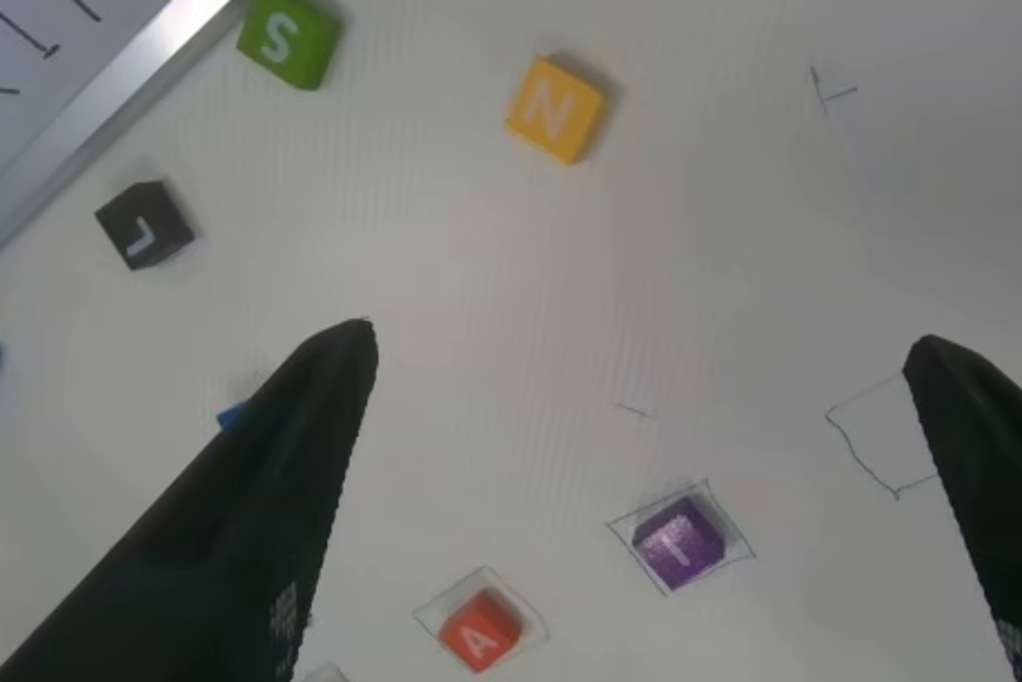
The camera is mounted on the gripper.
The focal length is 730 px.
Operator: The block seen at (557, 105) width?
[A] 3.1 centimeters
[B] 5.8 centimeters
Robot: [A]
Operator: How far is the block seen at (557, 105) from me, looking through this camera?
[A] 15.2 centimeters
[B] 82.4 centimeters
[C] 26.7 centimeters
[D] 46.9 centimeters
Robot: [C]
